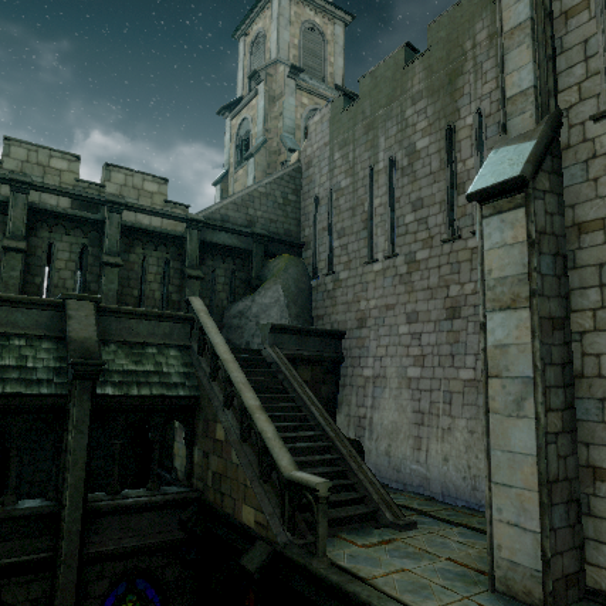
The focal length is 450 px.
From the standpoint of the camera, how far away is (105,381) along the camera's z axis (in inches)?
413

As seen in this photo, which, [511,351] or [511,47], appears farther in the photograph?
[511,47]

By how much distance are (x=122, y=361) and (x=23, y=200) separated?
21.3 ft

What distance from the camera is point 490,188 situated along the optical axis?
7380 mm

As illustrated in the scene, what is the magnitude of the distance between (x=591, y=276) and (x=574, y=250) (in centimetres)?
50

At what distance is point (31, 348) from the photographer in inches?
399

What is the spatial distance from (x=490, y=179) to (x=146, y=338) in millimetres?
9090

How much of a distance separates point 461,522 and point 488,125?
10.2m

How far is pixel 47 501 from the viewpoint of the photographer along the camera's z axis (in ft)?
31.0

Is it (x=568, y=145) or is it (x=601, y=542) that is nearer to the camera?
(x=601, y=542)

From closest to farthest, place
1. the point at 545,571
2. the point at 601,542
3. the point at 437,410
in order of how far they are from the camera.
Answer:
the point at 545,571 → the point at 601,542 → the point at 437,410

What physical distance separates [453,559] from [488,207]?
594 cm

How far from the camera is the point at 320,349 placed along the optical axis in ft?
51.6

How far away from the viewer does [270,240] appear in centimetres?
1860

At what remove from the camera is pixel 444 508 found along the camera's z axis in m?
11.0

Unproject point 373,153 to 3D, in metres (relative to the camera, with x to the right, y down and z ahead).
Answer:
(2.46, -5.30, 16.76)

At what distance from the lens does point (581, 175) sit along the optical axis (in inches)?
302

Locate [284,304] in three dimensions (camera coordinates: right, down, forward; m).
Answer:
(-0.74, 0.07, 16.86)

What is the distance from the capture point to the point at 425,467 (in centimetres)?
1246

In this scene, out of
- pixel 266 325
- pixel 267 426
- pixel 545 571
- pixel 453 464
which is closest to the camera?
pixel 545 571

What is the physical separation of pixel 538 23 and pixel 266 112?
754 inches

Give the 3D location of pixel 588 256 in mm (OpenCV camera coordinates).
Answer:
(4329, -701, 7422)

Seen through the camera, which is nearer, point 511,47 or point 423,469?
point 511,47
